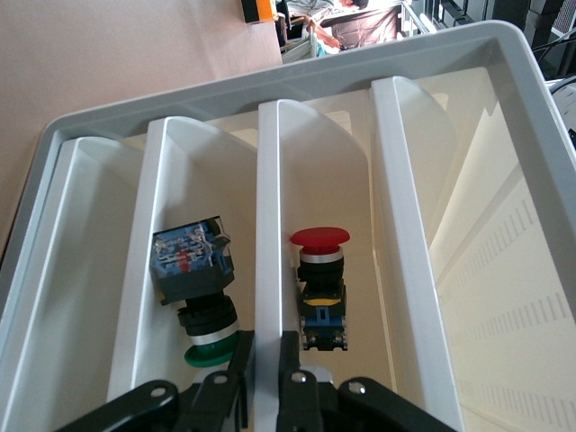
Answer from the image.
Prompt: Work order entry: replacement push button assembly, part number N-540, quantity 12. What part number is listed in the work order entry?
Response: The part number listed is N-540.

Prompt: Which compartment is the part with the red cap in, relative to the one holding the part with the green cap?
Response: It is in the compartment immediately to the right of the one holding the green-capped part.

Prompt: what's the real distance the button at pixel (321,283) to point (45,332)
Response: 160 mm

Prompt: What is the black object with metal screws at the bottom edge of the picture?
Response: The robot's gripper

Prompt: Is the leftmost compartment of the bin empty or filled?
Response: The leftmost compartment is empty.

